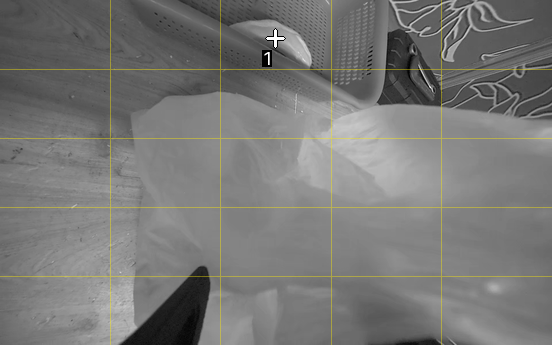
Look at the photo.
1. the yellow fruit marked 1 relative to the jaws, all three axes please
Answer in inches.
left: 0.1 in, up: 4.5 in, forward: 10.4 in
